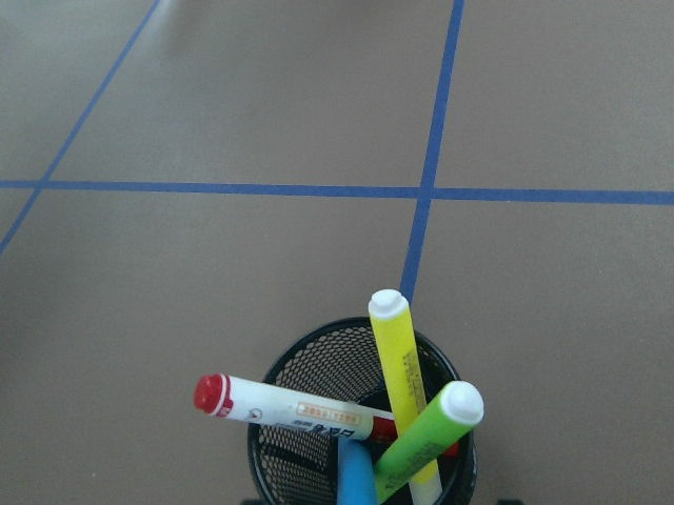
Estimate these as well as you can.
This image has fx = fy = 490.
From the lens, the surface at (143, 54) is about 57.2 cm away.
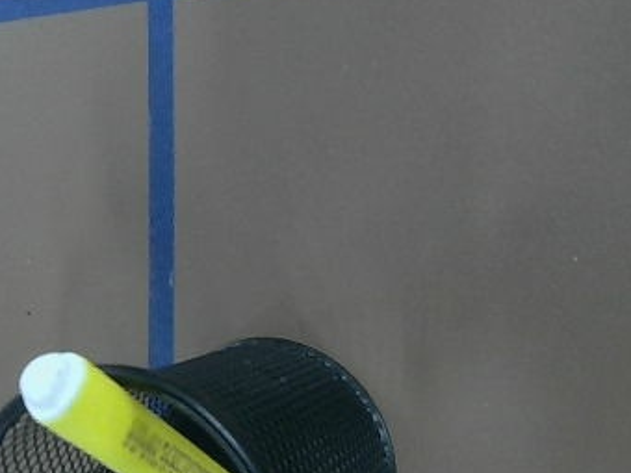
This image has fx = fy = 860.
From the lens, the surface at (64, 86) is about 30.7 cm away.
